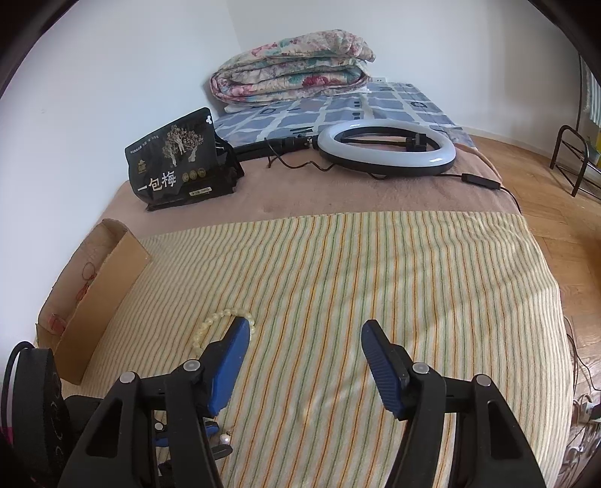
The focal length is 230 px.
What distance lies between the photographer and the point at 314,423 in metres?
0.14

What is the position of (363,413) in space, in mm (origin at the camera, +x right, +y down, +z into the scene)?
(44, 111, 137)

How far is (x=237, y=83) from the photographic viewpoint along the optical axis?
0.81m

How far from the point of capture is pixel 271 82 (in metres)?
0.80

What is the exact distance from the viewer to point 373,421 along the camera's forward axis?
13.1 centimetres

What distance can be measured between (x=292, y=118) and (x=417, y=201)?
56.4cm

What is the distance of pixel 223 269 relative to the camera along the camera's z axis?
0.25m

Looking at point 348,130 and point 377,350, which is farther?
point 348,130

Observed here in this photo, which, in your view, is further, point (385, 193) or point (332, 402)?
point (385, 193)

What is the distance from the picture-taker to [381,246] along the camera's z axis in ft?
0.74

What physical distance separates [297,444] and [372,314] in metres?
0.12

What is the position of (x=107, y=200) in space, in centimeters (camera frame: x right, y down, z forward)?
(-62.2, -19.4, 52.8)

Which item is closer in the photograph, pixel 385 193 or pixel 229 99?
pixel 385 193

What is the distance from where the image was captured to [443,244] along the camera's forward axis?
20.8cm

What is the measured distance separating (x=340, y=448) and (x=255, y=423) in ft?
0.22

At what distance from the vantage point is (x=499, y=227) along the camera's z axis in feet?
0.67

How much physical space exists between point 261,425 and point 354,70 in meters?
1.10

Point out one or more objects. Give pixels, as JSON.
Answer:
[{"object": "box", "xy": [94, 285]}]
